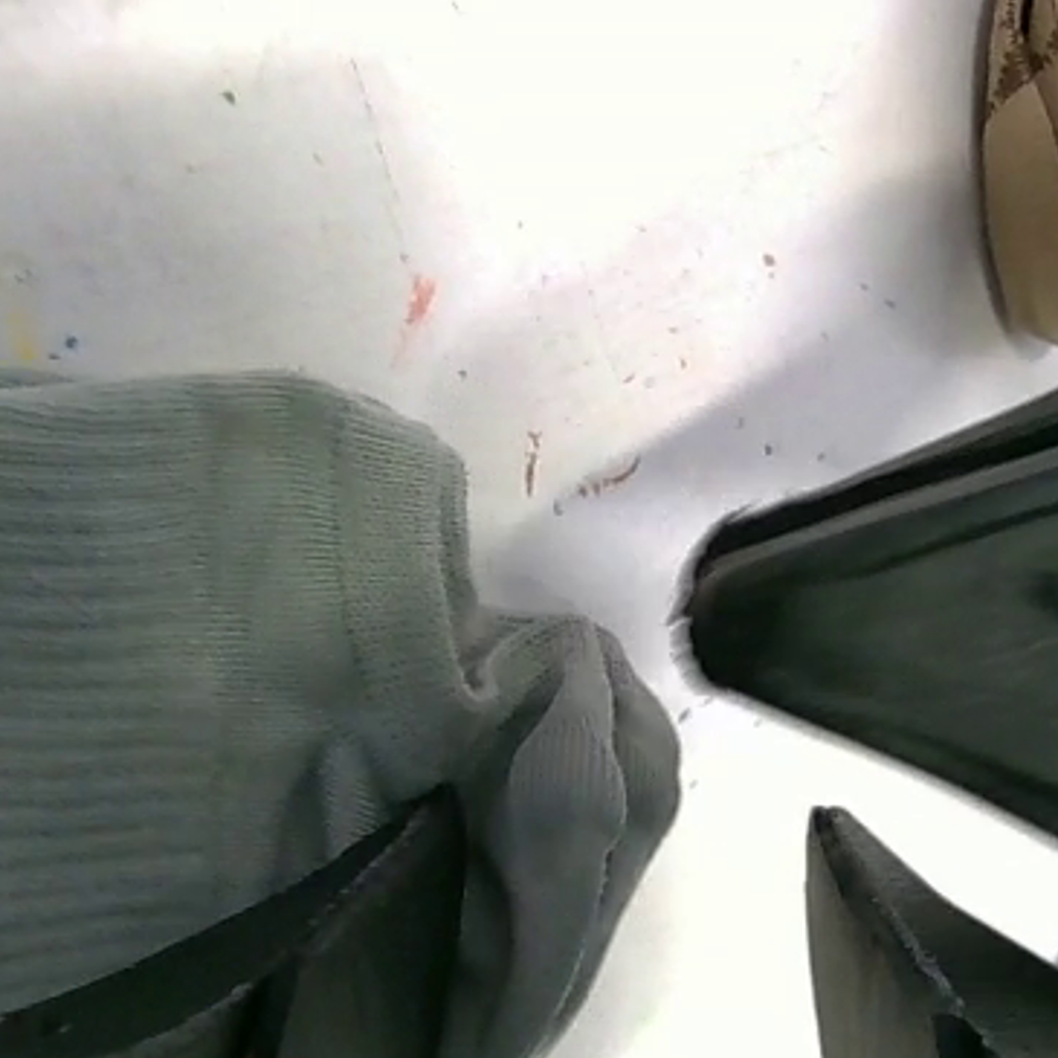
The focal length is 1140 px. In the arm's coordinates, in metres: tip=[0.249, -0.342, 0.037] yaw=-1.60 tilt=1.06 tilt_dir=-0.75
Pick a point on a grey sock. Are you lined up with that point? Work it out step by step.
Grey sock: pixel (102, 714)
Spot straight below the gripper: (628, 825)
Gap right in the picture: about -0.059 m
Gap up in the picture: about 0.020 m
Picture right, in the arm's axes = (cos(yaw), sin(yaw)) = (cos(-1.60), sin(-1.60)) = (-0.029, -1.000)
Picture up, in the arm's axes = (-sin(yaw), cos(yaw)) = (1.000, -0.029)
Move = gap right * picture right + gap up * picture up = -0.059 * (-0.029, -1.000) + 0.020 * (1.000, -0.029) = (0.022, 0.058) m
New position = tip + move = (0.249, -0.342) + (0.022, 0.058) = (0.271, -0.284) m
Length of the move = sqrt(0.022^2 + 0.058^2) = 0.062 m
Lined up (within 0.02 m)? 0.062 >= 0.02, so no
